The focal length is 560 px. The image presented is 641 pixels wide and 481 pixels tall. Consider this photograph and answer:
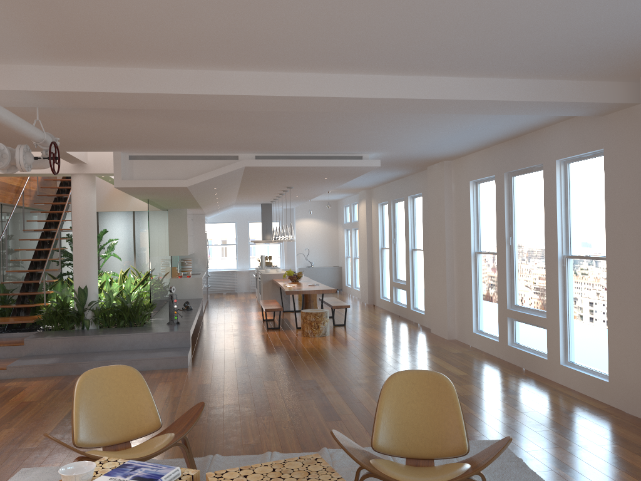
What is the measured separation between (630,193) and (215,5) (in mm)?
3766

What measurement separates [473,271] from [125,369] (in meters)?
5.32

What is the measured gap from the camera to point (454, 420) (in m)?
3.24

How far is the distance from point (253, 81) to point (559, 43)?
2088 millimetres

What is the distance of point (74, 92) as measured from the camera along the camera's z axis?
12.6 feet

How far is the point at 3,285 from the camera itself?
8.78 m

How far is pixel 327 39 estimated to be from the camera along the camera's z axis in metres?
3.42

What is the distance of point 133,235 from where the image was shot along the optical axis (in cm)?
1217

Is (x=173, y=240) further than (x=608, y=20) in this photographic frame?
Yes

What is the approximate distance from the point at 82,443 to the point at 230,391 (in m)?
2.48

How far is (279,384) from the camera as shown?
6047 mm

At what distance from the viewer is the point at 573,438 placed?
13.9 feet

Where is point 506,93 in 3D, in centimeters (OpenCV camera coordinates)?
(146, -116, 437)

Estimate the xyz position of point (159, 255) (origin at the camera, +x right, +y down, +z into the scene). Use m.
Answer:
(-2.93, 0.27, 10.13)

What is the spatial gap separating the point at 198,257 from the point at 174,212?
272 cm

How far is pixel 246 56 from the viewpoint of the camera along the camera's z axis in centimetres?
370

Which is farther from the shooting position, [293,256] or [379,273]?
[293,256]

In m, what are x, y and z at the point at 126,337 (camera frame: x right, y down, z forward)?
(-2.57, 1.28, 7.37)

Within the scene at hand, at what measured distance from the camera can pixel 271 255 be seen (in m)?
17.2

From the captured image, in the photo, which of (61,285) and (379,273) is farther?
(379,273)

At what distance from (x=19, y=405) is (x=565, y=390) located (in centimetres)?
542

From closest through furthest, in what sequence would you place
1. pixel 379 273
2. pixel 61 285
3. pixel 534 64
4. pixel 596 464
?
1. pixel 596 464
2. pixel 534 64
3. pixel 61 285
4. pixel 379 273

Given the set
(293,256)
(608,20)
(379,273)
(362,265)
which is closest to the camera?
(608,20)
